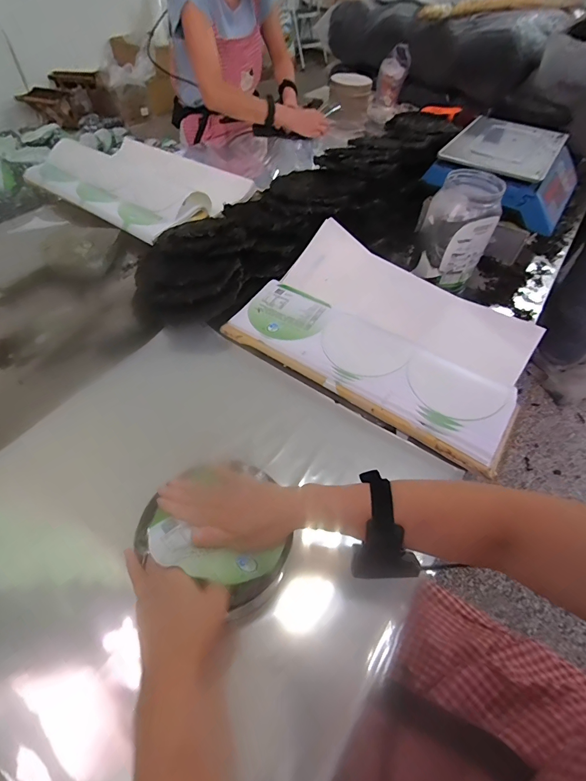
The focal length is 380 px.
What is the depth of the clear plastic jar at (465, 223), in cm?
76.3
